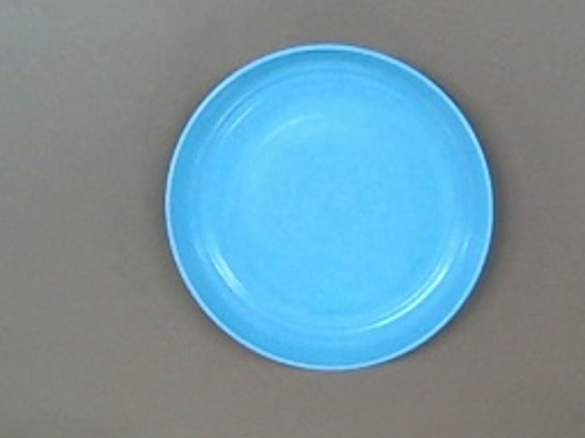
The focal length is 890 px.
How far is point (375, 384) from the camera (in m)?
0.59
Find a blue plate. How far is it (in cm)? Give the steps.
Pixel: (326, 180)
Edge pixels: (166, 206), (492, 206)
Span in the image = 492 − 166 = 326 px
True span ≈ 20.0 cm
Depth = focal length × true span / span in the image = 890 × 20.0 / 326 = 54.6 cm
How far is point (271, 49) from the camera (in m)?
0.55
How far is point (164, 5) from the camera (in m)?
0.54
